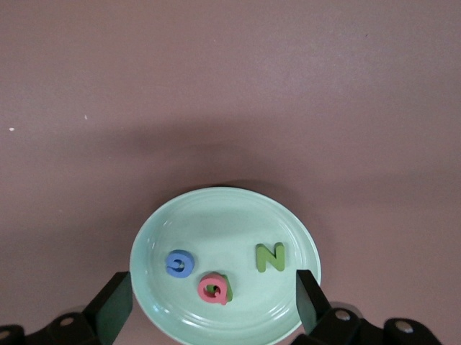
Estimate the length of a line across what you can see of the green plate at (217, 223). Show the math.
True size ~ 19.4 cm
Opposite edges: (130, 265), (320, 265)
Size in pixels = 320 - 130 = 190 px
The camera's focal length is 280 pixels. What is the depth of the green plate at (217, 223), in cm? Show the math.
Distance from the camera = focal length * true size / size in pixels = 280 * 19.4 / 190 = 28.6 cm
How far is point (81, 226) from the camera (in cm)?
31.0
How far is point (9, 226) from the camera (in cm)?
31.5
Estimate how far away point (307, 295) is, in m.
0.121
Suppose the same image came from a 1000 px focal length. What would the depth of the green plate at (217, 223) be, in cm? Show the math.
Distance from the camera = focal length * true size / size in pixels = 1000 * 19.4 / 190 = 102.1 cm
